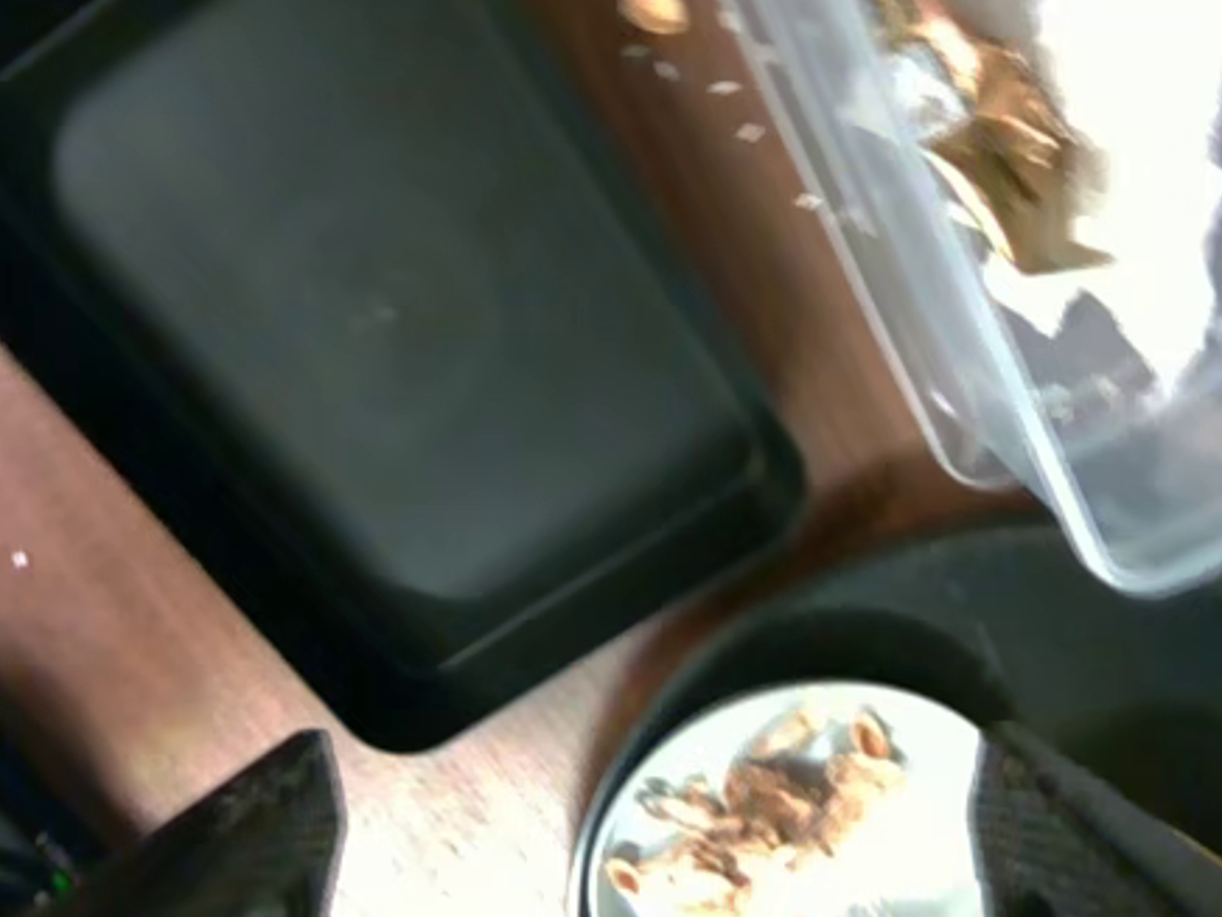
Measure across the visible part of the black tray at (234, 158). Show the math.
True span: about 18.7 cm
Edges: (92, 433), (579, 118)
Span in pixels = sqrt((579 - 92)^2 + (433 - 118)^2) = 580 px
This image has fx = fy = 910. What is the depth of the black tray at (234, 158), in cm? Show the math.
Depth = focal length * true span / span in pixels = 910 * 18.7 / 580 = 29.3 cm
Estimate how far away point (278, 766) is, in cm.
8.3
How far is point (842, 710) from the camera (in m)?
0.36
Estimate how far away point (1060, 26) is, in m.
0.28
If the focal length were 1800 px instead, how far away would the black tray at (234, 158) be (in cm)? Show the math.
Depth = focal length * true span / span in pixels = 1800 * 18.7 / 580 = 58.0 cm
